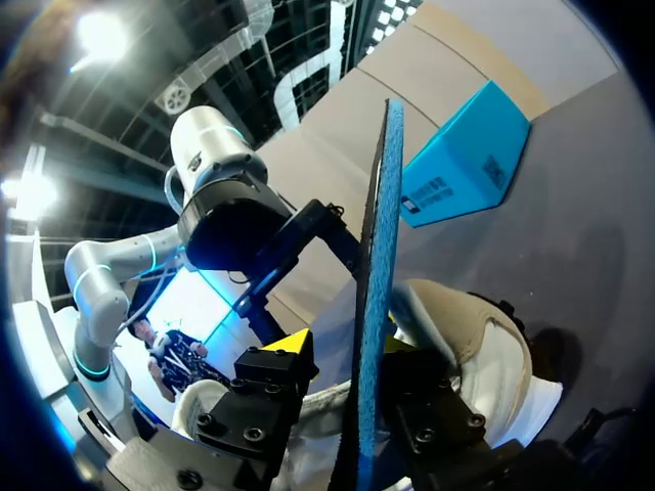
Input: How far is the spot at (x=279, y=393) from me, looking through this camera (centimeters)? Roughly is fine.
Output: 6 cm.
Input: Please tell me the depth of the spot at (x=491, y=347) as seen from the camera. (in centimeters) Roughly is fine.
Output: 7 cm.
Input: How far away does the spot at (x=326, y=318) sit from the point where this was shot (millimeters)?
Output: 684 mm.
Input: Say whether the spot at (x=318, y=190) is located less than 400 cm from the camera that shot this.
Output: Yes.
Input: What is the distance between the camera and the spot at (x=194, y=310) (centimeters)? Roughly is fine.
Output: 161 cm.
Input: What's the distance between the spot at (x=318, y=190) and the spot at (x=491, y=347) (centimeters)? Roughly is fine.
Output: 167 cm.
